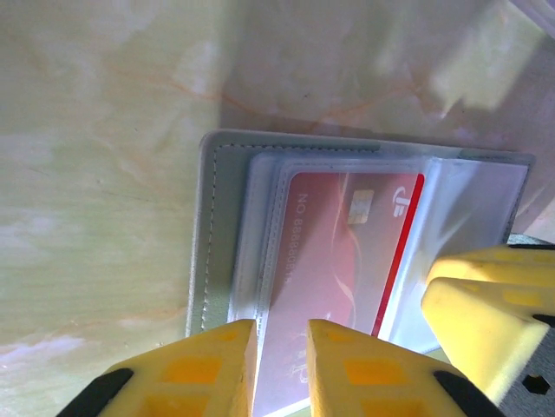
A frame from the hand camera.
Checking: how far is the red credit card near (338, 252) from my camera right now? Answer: 10.8cm.
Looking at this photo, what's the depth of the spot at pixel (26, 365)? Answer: 8.1cm.
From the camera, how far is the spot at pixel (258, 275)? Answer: 9.7cm.
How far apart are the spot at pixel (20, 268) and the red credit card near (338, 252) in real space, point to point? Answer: 8.3cm.
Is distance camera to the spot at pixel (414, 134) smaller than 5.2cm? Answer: No.
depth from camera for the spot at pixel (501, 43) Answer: 12.4cm.
